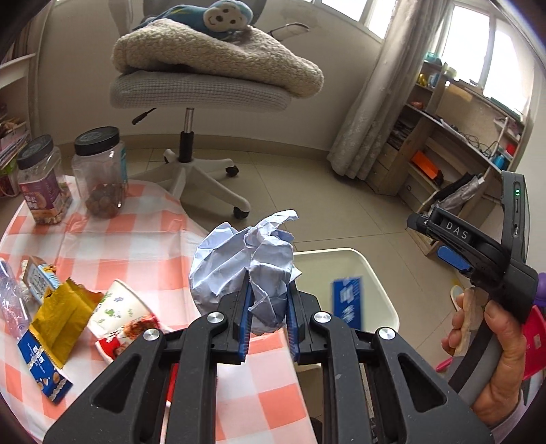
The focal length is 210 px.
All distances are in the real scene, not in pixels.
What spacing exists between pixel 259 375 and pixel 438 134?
1763 mm

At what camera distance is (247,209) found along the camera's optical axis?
774 mm

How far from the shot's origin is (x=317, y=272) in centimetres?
44.5

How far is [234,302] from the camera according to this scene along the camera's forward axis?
9.0 cm

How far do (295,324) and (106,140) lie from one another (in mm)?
374

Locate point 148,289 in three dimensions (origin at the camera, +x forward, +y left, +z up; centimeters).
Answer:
(26.6, 17.9, -9.5)

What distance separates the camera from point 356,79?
1.090 metres

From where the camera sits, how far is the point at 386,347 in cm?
5.6

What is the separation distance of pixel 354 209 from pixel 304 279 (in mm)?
840

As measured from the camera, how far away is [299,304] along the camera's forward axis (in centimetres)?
8.9

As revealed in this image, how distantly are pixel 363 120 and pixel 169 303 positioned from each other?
129.3 centimetres

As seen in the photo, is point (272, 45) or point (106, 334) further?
point (272, 45)

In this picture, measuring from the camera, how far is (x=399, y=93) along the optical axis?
92.6cm

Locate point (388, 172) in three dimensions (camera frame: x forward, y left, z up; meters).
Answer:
(1.286, -0.852, 0.382)

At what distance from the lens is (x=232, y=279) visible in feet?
0.351

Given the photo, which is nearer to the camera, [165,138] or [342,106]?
[165,138]

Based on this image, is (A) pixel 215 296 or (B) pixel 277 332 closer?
(A) pixel 215 296

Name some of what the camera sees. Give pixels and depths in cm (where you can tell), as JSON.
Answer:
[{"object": "paper cup", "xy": [126, 311], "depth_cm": 19.0}, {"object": "bin", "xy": [368, 296], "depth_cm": 41.1}, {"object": "yellow wrapper", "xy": [61, 318]}, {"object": "blue packet", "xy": [44, 365]}, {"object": "checked tablecloth", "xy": [137, 246], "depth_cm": 30.9}, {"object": "office chair", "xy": [201, 89], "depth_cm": 34.2}]
